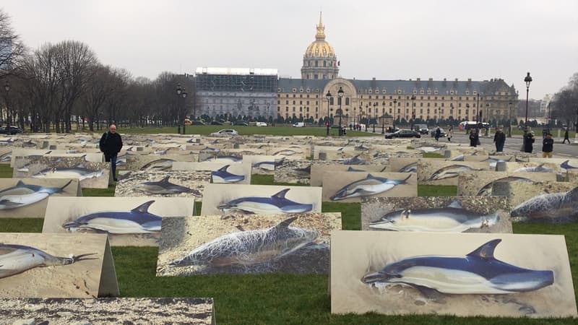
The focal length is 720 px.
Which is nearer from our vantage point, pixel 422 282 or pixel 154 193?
pixel 422 282

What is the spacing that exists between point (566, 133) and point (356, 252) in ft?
202

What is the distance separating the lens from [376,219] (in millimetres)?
9719

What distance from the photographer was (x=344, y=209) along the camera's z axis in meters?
14.5

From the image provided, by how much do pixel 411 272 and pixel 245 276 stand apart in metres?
2.19

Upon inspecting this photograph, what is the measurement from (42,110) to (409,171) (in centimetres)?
6014

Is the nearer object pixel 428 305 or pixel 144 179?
pixel 428 305

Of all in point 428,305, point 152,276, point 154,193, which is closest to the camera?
point 428,305

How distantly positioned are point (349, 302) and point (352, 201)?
8449mm

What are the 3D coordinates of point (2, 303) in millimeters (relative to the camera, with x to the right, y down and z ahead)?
(-2148, 1059, 5430)

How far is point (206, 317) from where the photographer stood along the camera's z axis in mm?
5117

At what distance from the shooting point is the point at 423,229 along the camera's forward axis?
970 cm

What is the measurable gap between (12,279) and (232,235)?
8.61 feet

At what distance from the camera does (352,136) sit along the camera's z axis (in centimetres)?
7450

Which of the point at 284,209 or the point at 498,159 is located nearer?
the point at 284,209

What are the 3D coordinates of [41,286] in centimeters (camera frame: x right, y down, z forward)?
(-248, 124, 727)

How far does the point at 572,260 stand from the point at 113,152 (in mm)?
13225

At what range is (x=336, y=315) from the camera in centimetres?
698

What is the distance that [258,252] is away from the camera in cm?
884

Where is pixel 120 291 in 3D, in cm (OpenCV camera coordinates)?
(-183, 140, 786)

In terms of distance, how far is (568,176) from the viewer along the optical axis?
15992mm

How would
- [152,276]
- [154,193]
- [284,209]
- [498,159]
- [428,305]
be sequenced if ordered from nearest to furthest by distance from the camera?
[428,305] < [152,276] < [284,209] < [154,193] < [498,159]

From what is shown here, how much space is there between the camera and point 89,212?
10.6 metres
